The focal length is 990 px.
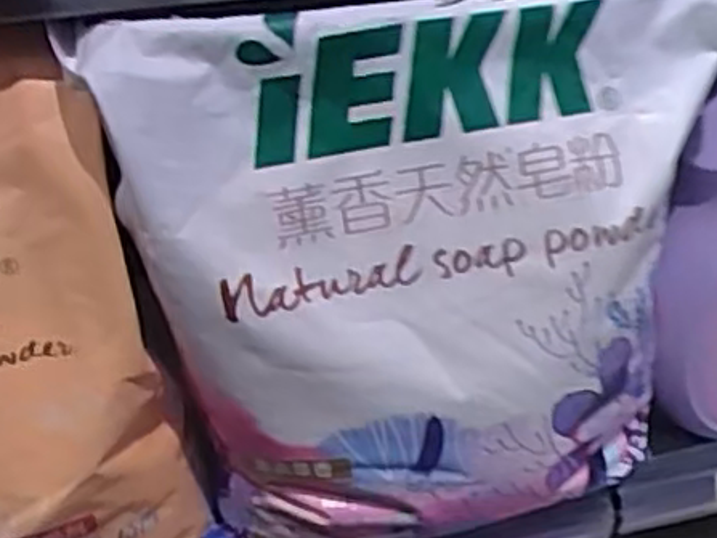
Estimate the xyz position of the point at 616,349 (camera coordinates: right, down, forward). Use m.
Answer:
(0.146, 0.045, 0.548)

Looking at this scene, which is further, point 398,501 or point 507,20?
point 398,501

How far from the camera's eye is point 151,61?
1.526ft

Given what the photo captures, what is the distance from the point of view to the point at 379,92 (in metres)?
0.488

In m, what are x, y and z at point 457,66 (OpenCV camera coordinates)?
(0.049, -0.099, 0.492)

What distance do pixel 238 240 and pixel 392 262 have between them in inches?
3.04

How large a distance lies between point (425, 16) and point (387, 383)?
183mm

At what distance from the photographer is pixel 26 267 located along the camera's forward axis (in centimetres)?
50.6

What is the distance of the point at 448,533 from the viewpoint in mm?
595

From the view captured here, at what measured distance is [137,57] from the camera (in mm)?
464

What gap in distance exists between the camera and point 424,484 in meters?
0.545

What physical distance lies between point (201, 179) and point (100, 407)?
0.133m

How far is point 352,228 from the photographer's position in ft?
1.641

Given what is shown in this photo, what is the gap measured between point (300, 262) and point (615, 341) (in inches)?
7.21

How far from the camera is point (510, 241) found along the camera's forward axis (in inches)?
19.90

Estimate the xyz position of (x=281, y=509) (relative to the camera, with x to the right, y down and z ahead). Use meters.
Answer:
(-0.044, 0.138, 0.570)

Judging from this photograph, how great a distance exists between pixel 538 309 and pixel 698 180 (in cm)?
15.5

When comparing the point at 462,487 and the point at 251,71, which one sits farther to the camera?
the point at 462,487

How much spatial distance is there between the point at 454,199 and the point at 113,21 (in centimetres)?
17.8

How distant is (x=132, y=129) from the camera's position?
1.505ft
